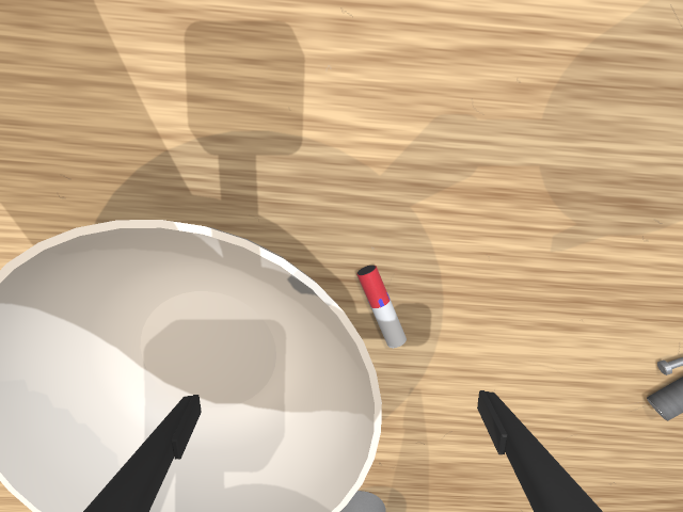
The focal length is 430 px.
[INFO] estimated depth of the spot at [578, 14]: 17.7 centimeters
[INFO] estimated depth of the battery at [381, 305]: 20.9 centimeters
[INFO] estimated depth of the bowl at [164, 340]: 22.2 centimeters
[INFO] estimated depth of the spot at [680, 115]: 19.1 centimeters
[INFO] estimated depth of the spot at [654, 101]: 18.9 centimeters
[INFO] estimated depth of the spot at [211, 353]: 22.5 centimeters
